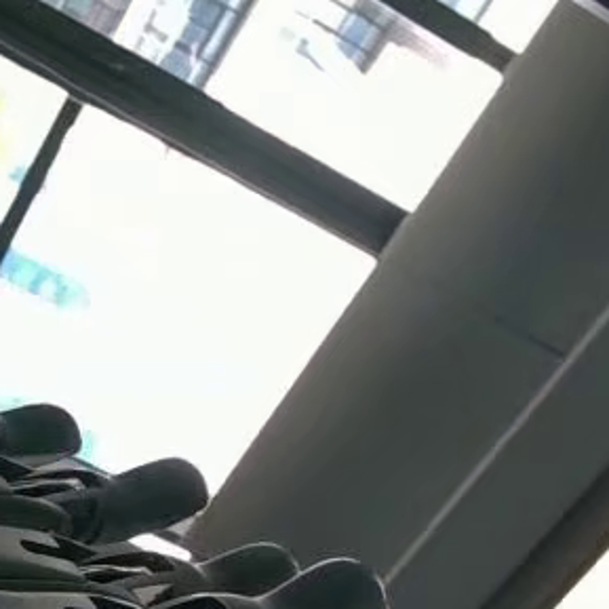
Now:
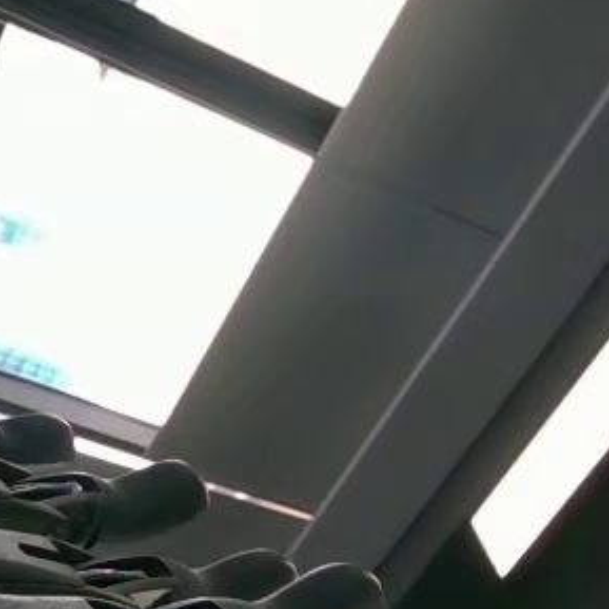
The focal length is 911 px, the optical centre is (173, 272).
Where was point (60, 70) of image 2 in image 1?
[129, 150]
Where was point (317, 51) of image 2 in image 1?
[389, 153]
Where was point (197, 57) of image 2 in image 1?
[266, 148]
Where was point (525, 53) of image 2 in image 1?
[599, 175]
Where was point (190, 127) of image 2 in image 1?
[253, 216]
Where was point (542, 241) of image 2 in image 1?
[603, 364]
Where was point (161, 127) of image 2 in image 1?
[223, 213]
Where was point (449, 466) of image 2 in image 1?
[491, 592]
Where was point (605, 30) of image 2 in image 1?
out of view
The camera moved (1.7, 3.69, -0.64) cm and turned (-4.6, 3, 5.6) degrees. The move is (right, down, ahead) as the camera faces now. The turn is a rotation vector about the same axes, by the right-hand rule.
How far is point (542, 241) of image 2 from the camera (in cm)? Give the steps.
Match in image 1: (603, 364)
Lens distortion: small
Corrected for the turn = (603, 364) rotated by (4.6, -3, -5.6) degrees = (548, 250)
Disparity in y = 250 - 241 = 9 px, too small to triangulate
Estimated depth ≈ 293.1 cm
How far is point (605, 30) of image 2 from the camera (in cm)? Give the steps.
Match in image 1: out of view, so can't triangulate
Estimated depth ≈ 253.8 cm
